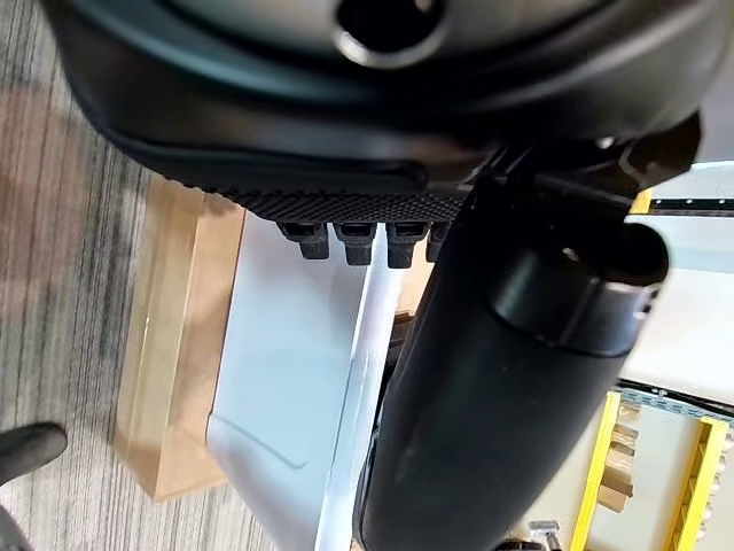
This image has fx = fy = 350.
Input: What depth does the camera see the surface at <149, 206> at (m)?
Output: 0.520 metres
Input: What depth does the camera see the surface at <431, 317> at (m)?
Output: 0.062 metres
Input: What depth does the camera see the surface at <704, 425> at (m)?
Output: 1.179 metres
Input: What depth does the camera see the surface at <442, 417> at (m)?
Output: 0.065 metres
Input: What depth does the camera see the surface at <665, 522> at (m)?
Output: 1.206 metres
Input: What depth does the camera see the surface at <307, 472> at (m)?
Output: 0.328 metres
